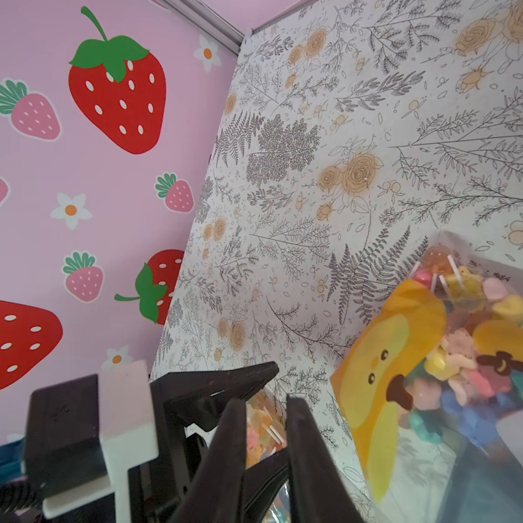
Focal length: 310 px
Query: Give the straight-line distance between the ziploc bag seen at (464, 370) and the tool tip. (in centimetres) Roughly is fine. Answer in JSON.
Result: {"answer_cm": 14}
